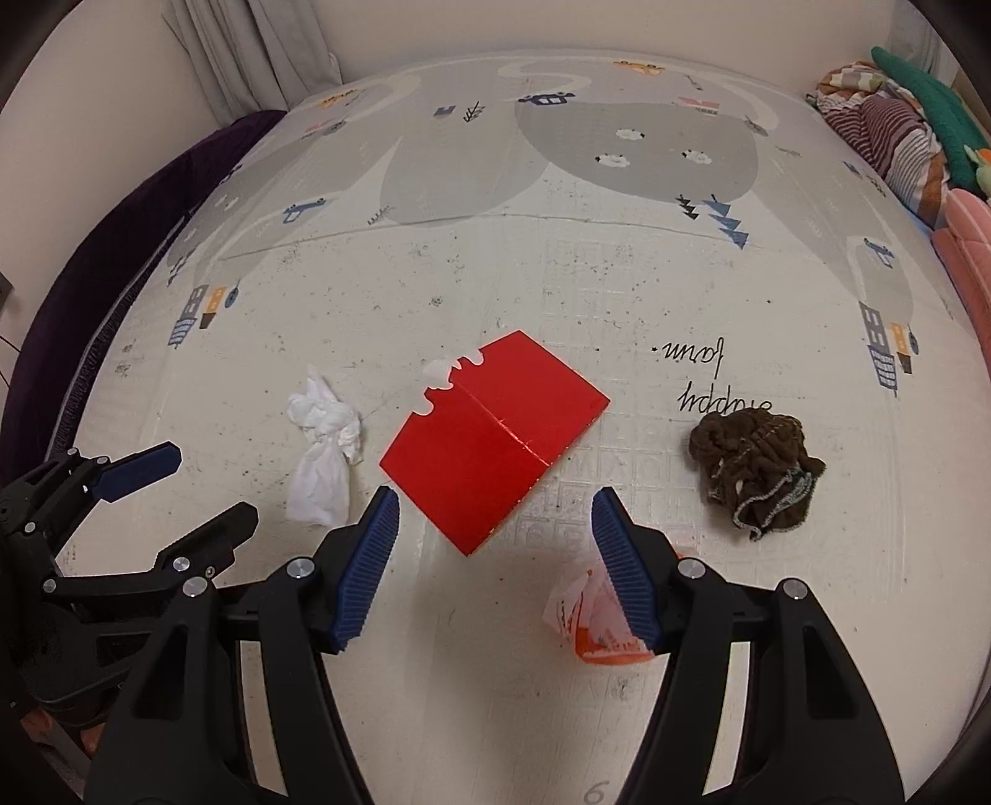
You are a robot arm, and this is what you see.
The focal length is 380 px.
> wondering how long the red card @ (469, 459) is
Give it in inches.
5.5 inches.
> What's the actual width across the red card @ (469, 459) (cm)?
7.9 centimetres.
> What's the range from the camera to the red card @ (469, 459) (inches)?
8.9 inches.
